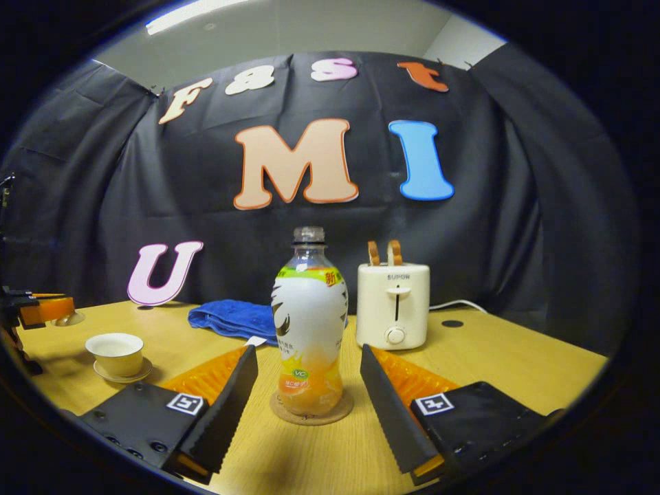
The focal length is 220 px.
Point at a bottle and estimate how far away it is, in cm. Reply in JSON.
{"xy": [308, 304], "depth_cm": 15.8}
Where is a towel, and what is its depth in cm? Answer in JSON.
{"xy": [238, 318], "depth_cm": 46.6}
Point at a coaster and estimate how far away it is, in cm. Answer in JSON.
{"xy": [311, 420], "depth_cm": 17.4}
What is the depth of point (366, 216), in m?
0.587
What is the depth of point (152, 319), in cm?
46.2
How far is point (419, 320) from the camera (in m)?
0.328
